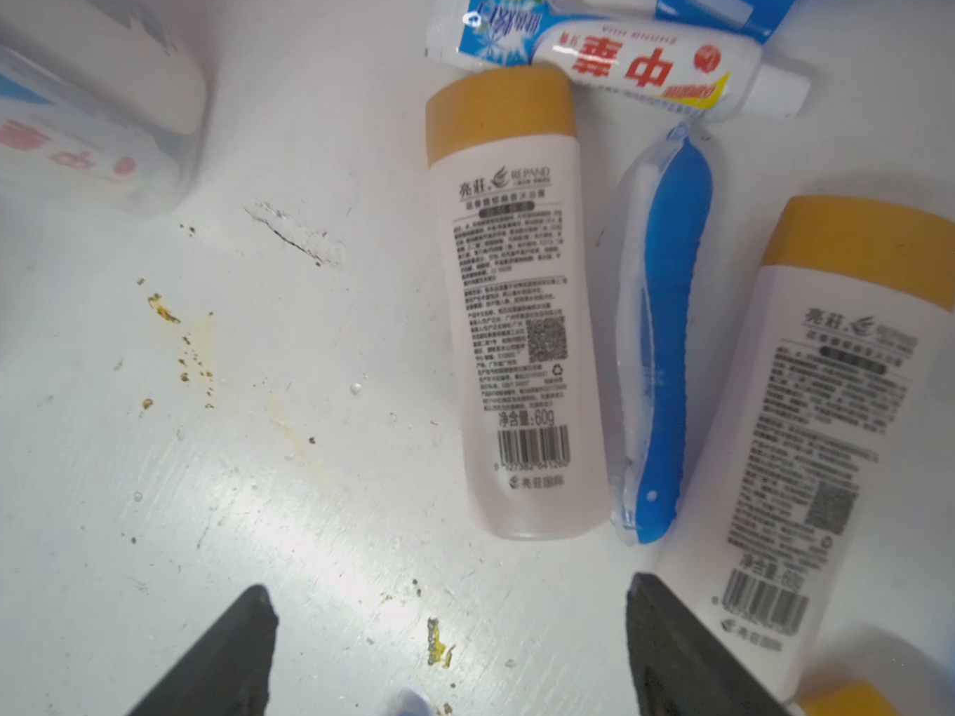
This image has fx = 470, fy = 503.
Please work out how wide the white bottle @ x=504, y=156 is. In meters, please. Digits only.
0.038

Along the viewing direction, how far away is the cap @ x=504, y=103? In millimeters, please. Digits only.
128

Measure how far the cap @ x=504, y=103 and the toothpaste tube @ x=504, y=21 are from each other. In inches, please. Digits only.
1.2

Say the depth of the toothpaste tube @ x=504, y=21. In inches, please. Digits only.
5.5

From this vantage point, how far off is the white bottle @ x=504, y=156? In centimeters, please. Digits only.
12.7

